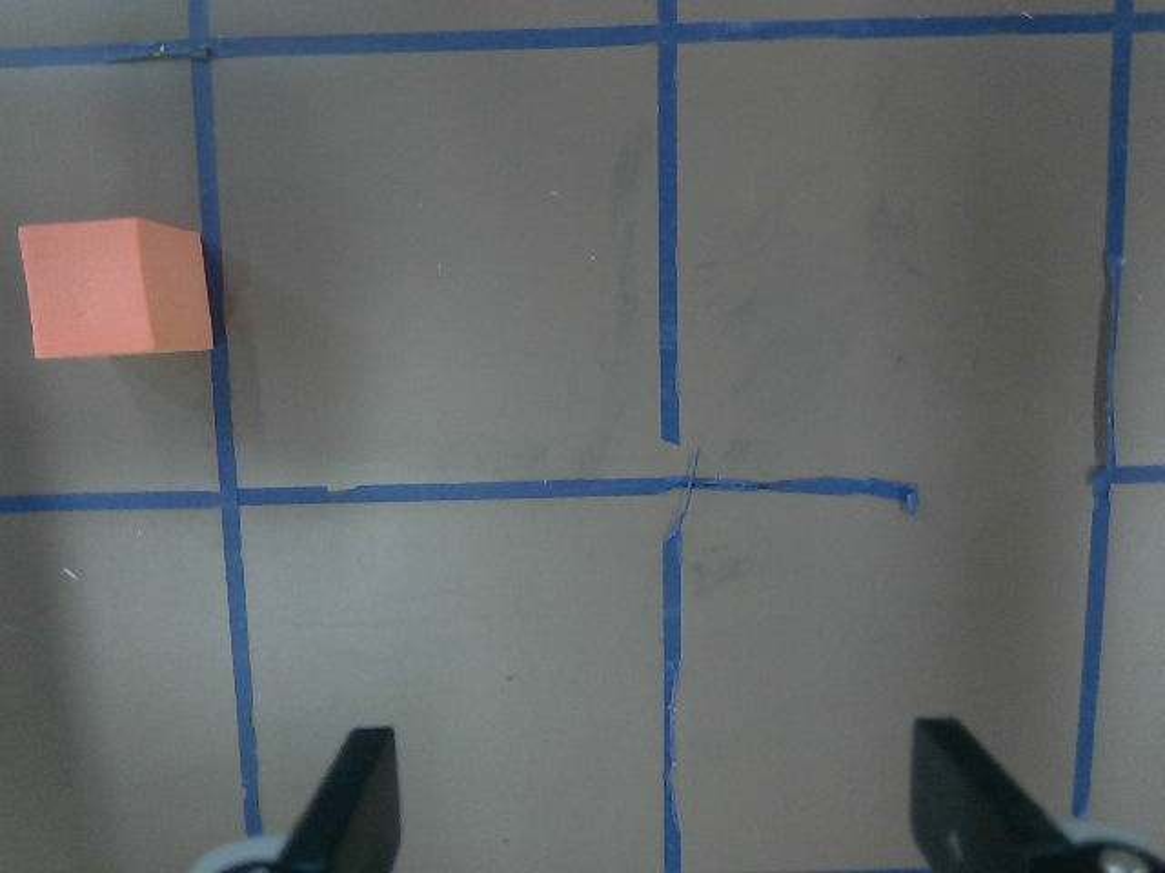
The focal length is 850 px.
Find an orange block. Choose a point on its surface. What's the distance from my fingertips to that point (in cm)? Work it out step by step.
Where the fingertips would meet: pixel (649, 744), depth ≈ 16.0 cm
Orange block: pixel (119, 282), depth ≈ 39.4 cm
Ahead = object depth - fingertip depth = 39.4 - 16.0 = 23.4 cm
Right of the fingertips ≈ -23.0 cm
Down from the fingertips ≈ -13.2 cm
Distance = √(ahead² + right² + down²) = √(23.4² + (-23.0)² + (-13.2)²) = 35.4 cm
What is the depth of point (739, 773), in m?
0.49
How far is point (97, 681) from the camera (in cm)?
48.3
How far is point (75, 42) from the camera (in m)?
0.44
